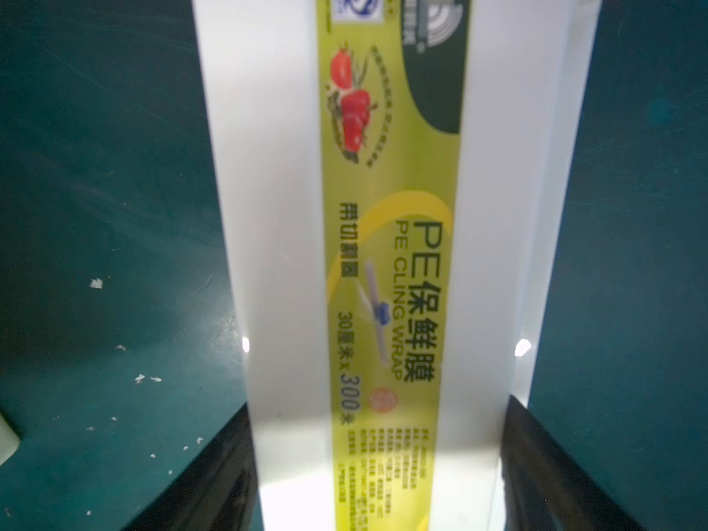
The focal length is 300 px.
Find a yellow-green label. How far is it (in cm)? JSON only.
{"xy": [392, 47], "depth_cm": 6.2}
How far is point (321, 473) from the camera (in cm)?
8.7
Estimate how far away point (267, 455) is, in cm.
8.6
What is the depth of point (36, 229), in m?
0.154
